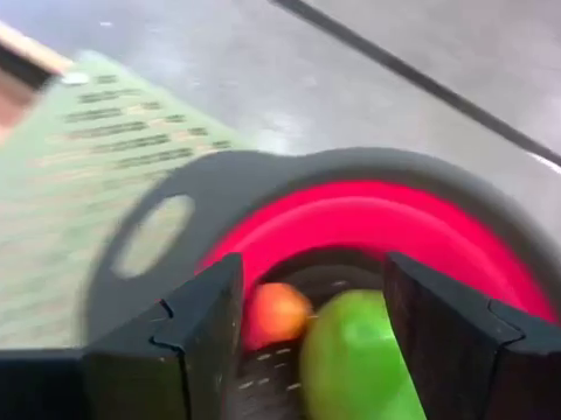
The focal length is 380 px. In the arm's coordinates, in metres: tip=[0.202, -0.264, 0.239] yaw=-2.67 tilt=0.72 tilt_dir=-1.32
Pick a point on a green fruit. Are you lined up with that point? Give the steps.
Green fruit: pixel (358, 351)
Where the gripper would land if lowered straight down: (275, 301)
Offset right in the image ~ 0.026 m
Offset up in the image ~ -0.022 m
Image right, in the arm's axes = (cos(yaw), sin(yaw)) = (cos(-2.67), sin(-2.67)) = (-0.891, -0.454)
Image up, in the arm's axes = (-sin(yaw), cos(yaw)) = (0.454, -0.891)
Move = offset right * image right + offset up * image up = 0.026 * (-0.891, -0.454) + (-0.022) * (0.454, -0.891) = (-0.033, 0.008) m
Goal = tip + move = (0.202, -0.264) + (-0.033, 0.008) = (0.169, -0.256) m
Length of the move = sqrt((-0.033)**2 + 0.008**2) = 0.034 m
Lined up (within 0.02 m)? 0.034 >= 0.02, so no
